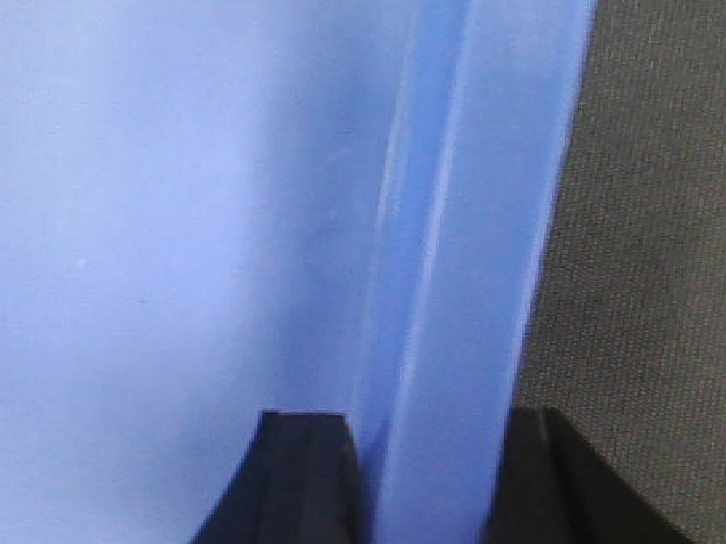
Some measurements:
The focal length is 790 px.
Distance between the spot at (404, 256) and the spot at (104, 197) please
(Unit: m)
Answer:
0.065 m
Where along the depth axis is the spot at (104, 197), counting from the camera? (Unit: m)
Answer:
0.157 m
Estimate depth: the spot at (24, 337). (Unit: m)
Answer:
0.159 m
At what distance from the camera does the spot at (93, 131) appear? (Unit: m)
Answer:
0.154 m
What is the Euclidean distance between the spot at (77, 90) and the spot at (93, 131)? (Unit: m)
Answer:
0.008 m
